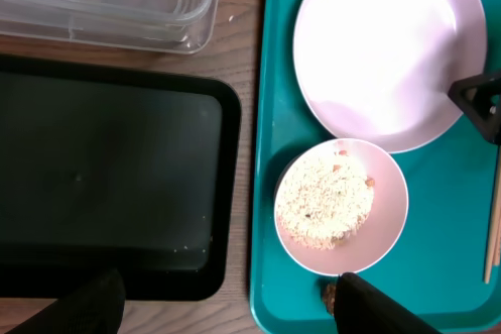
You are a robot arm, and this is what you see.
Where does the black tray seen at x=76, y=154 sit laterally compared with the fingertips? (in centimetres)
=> left: 13.4 centimetres
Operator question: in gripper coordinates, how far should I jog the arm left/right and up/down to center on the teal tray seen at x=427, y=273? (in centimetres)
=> right: 21.5 centimetres, down: 18.5 centimetres
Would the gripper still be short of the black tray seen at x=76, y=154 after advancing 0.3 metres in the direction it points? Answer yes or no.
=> no
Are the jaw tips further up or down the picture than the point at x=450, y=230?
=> down
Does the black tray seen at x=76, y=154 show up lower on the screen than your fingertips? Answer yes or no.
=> no
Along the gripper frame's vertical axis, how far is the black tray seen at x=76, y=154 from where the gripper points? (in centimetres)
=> down: 4.1 centimetres
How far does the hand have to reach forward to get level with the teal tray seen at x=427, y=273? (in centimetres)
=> 19.8 centimetres
